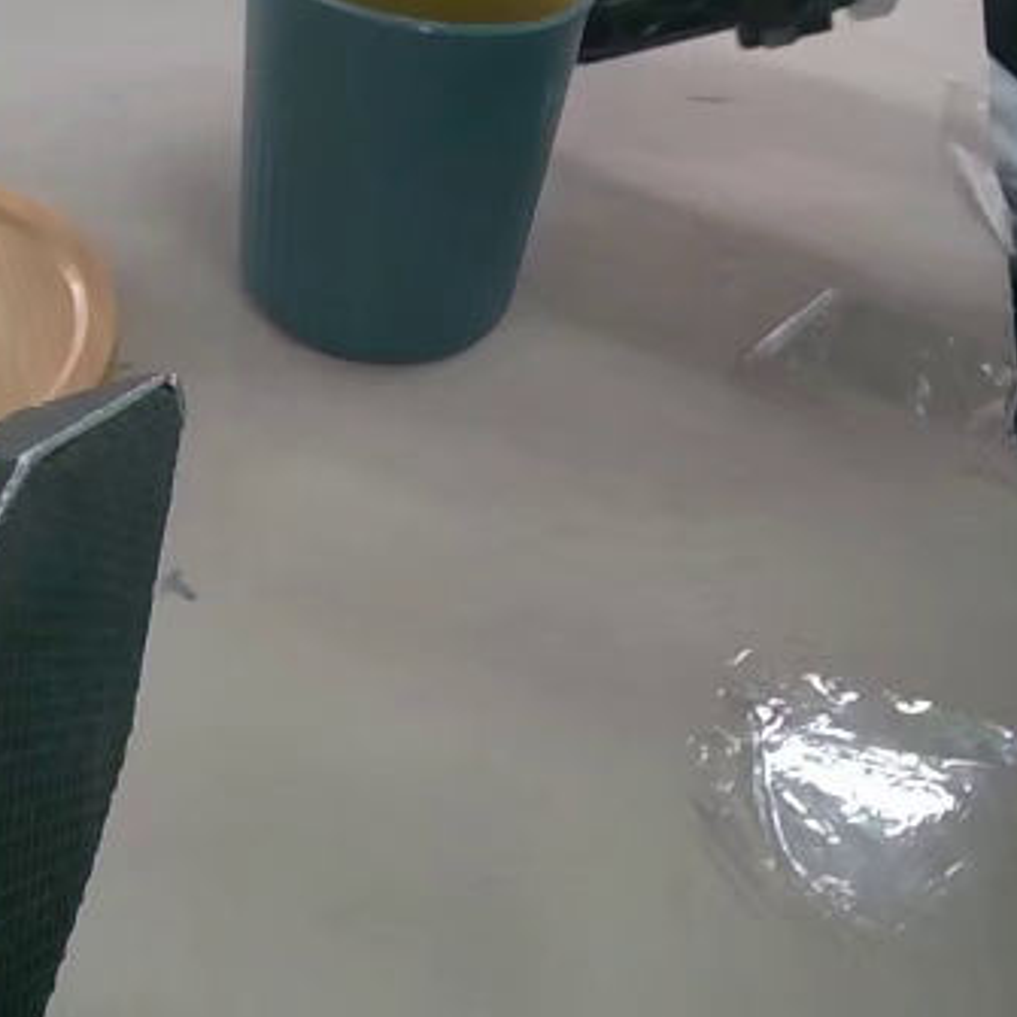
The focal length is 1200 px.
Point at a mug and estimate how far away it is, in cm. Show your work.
Pixel: (405, 125)
Edges: (245, 120), (557, 129)
Apparent size = sqrt((557 - 245)^2 + (129 - 120)^2) = 312 px
True size ≈ 6.9 cm
Distance = focal length * true size / apparent size = 1200 * 6.9 / 312 = 26.5 cm
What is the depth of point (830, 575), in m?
0.259
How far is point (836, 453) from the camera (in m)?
0.291
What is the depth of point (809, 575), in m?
0.258
